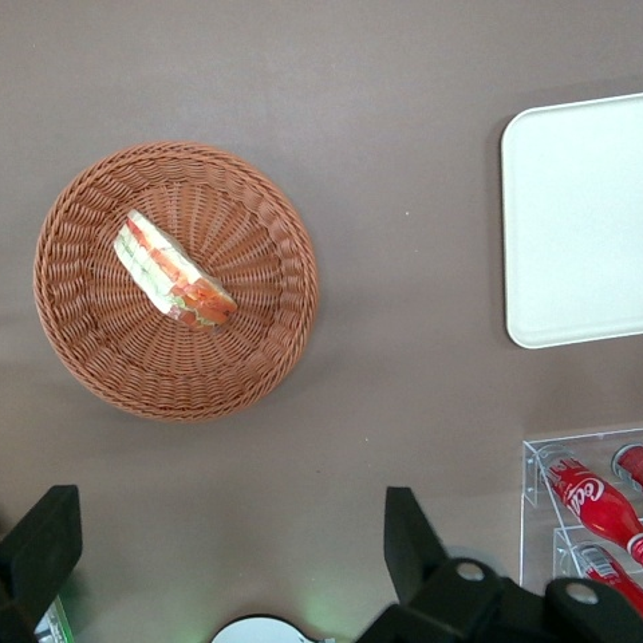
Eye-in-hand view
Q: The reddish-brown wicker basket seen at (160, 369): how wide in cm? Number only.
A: 29.0
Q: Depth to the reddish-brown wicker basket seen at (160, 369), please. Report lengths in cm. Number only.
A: 60.2
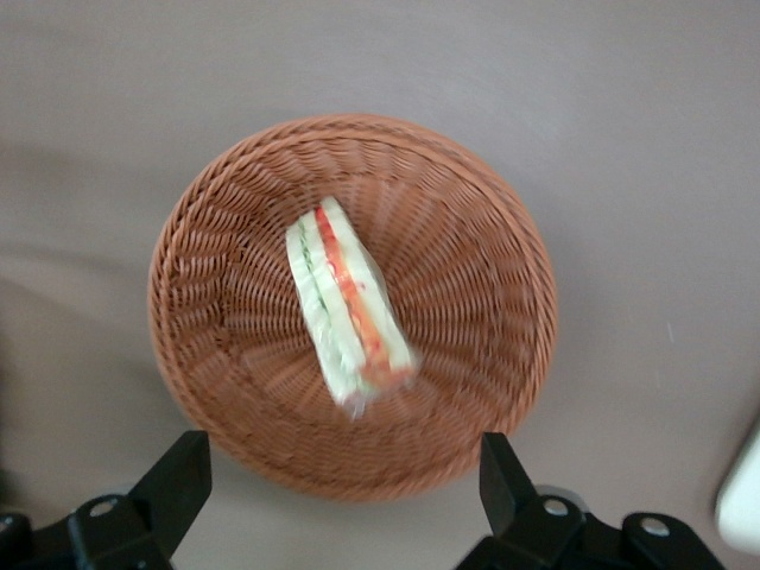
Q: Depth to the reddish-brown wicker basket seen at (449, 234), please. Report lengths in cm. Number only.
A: 35.2
